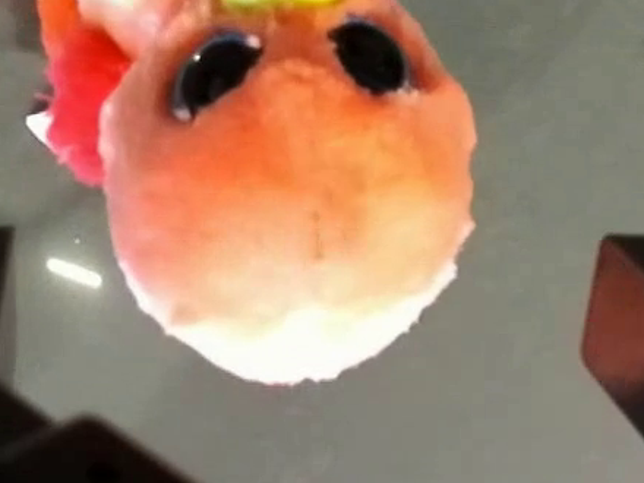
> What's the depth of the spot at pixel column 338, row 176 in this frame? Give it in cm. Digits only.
21.1
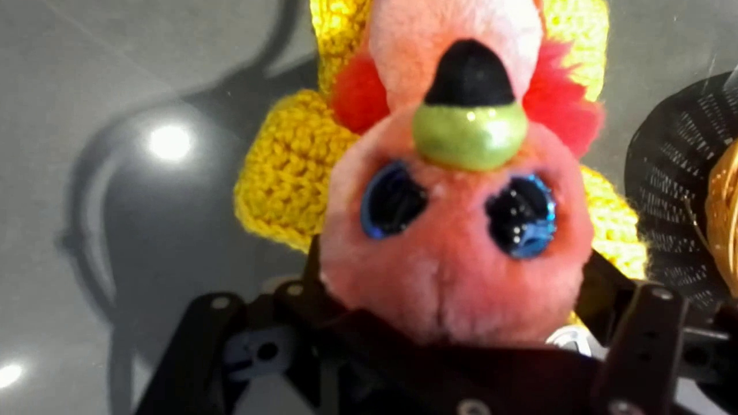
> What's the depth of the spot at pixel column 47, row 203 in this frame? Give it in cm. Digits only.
22.9
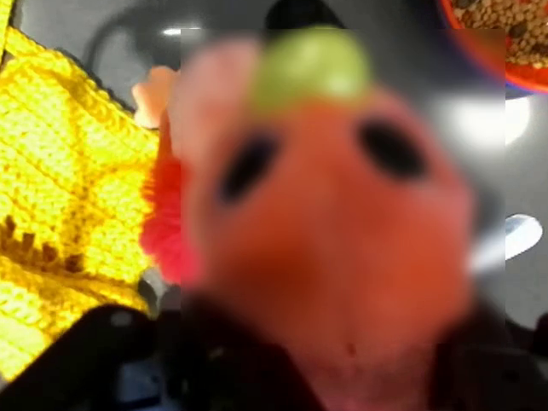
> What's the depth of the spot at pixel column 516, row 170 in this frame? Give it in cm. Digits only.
41.4
